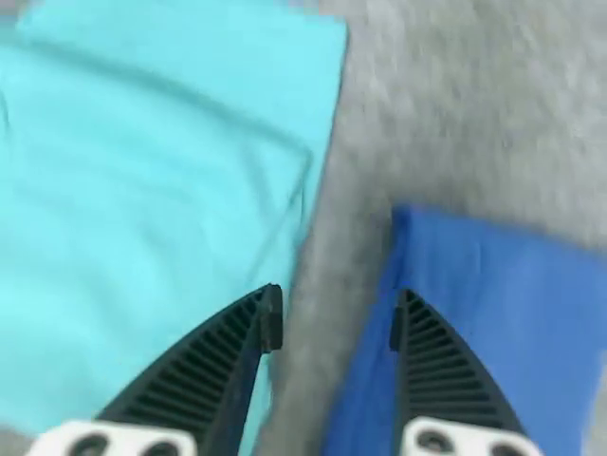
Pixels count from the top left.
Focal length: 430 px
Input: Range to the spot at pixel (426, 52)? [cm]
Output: Around 20.7 cm.
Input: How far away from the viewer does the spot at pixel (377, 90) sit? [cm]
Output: Its depth is about 20.4 cm.
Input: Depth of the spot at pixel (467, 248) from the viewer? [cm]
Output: Looks like 19.6 cm.
